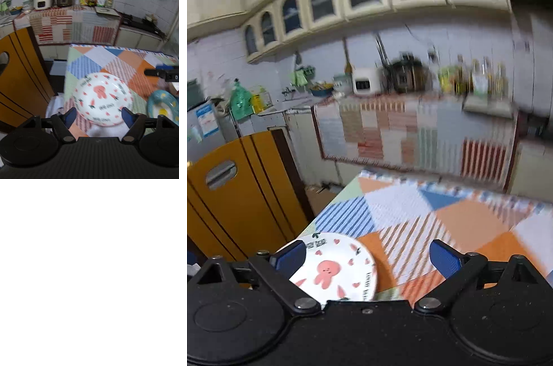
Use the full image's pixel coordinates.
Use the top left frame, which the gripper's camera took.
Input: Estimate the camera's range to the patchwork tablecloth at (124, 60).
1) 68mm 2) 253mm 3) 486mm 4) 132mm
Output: 3
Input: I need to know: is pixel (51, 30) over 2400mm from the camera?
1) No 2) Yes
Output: 1
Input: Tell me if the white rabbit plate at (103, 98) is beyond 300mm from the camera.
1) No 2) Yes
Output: 2
